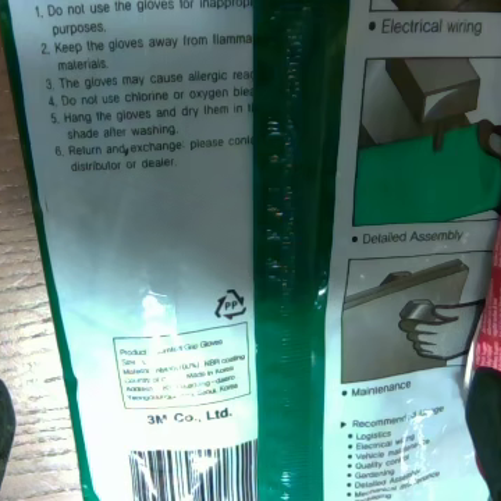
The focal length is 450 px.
What's the distance between the gripper's fingertips and the packet located at x=131, y=68? (Unit: centimeters) Number only.

7.5

move needed by the fingertips to reach the barcode located at x=209, y=473, gripper frame
(Unit: centimeters)

left 0.6 / down 4.3 / forward 2.0

